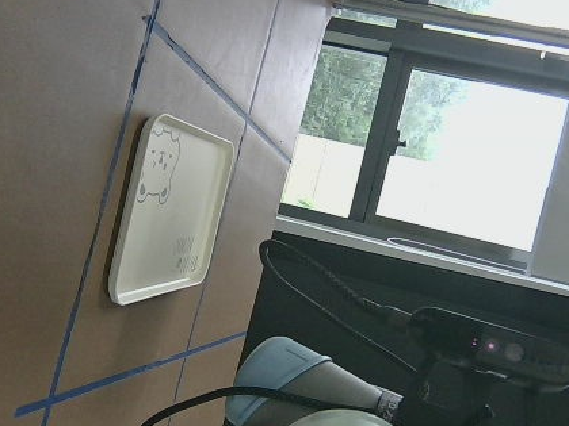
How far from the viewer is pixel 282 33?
112.7cm

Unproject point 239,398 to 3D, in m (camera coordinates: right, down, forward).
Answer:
(-0.033, 0.134, 0.450)

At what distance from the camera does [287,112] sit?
1.307 meters

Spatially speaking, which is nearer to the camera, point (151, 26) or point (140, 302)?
point (151, 26)

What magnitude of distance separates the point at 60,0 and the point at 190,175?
14.55 inches

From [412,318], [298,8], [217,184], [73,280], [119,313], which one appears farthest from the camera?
[298,8]

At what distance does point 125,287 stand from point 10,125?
0.971 ft

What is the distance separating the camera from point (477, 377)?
1.211ft

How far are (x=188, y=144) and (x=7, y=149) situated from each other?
0.351 meters

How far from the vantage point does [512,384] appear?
36.7cm

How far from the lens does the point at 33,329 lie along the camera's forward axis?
570 mm

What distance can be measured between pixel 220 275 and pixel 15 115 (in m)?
0.652

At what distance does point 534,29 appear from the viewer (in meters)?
1.389

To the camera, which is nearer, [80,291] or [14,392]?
[14,392]

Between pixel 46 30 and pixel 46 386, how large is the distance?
33.5 cm

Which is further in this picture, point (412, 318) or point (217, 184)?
point (217, 184)

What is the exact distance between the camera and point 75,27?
0.530 meters

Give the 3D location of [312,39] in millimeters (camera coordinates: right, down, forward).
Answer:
(59, -368, 1356)

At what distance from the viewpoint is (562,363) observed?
35.9cm

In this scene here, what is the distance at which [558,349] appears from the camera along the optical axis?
0.363 meters

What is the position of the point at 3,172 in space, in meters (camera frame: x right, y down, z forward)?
(-0.212, -0.030, 0.482)

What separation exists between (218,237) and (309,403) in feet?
2.096

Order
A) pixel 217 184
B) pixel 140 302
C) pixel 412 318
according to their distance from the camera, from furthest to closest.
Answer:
pixel 217 184, pixel 140 302, pixel 412 318
